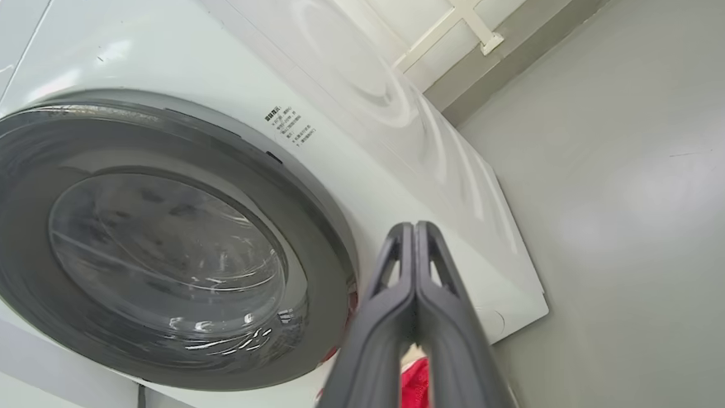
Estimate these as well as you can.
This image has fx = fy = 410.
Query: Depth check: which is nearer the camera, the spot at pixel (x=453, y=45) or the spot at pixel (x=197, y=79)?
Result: the spot at pixel (x=197, y=79)
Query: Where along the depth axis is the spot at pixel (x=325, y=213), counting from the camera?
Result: 17.5 inches
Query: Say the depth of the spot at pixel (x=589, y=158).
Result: 28.4 inches
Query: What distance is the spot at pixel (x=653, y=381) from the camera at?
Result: 17.3 inches
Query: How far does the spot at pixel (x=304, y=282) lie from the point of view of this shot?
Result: 20.4 inches
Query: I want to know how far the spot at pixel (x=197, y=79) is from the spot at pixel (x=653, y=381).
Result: 23.0 inches
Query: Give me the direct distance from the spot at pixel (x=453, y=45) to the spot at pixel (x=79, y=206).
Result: 40.6 inches
